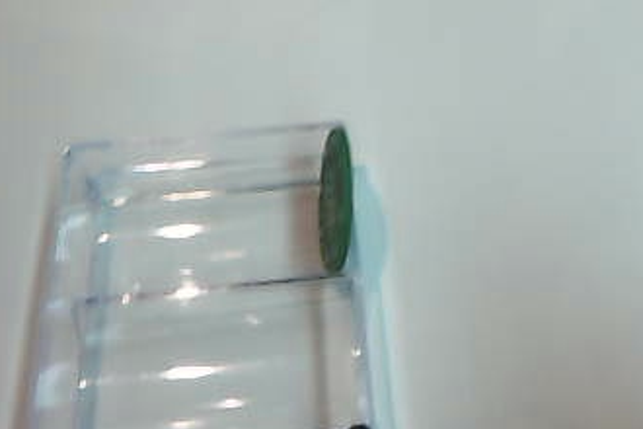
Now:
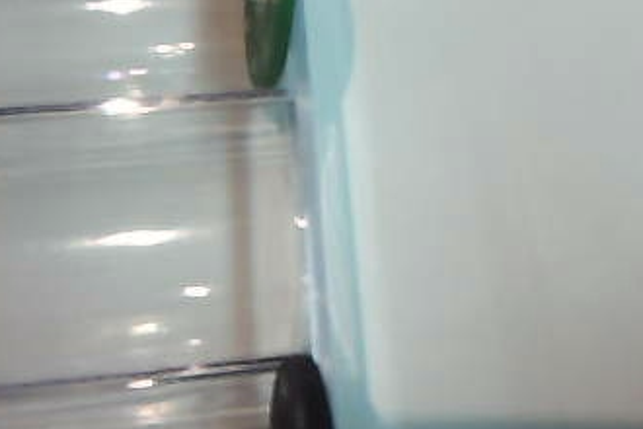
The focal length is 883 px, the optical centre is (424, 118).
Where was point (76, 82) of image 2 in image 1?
[218, 273]
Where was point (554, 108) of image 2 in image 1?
[512, 279]
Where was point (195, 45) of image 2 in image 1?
[289, 247]
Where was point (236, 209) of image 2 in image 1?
[315, 346]
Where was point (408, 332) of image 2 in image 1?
[420, 420]
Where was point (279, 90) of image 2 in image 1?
[342, 273]
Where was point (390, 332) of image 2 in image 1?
[409, 420]
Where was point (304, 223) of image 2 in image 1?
[358, 353]
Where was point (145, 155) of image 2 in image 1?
[260, 314]
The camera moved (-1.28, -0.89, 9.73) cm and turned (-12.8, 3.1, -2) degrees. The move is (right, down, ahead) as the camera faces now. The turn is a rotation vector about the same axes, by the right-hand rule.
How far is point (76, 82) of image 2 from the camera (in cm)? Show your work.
In image 1: (218, 273)
Lens distortion: small
Without the rotation = (218, 273) rotated by (12.8, -3.1, 2) degrees = (168, 67)
Parallax in x = 168 - 76 = 92 px
Pixels from centre = 168 - 424 = -256 px
Depth = (focal length × move right - pixels from centre × move ahead) / parallax = (883 × (-1.28) - (-256) × 9.73) / 92 = (-1130.24 - (-2490.88)) / 92 = 1360.64 / 92 = 14.8 cm
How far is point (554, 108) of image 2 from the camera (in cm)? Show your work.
In image 1: (512, 279)
Lens distortion: small
Without the rotation = (512, 279) rotated by (12.8, -3.1, 2) degrees = (461, 82)
Parallax in x = 461 - 554 = -93 px
Pixels from centre = 461 - 424 = 37 px
Depth = (focal length × move right - pixels from centre × move ahead) / parallax = (883 × (-1.28) - 37 × 9.73) / (-93) = (-1130.24 - 360.01) / (-93) = -1490.25 / (-93) = 16.0 cm
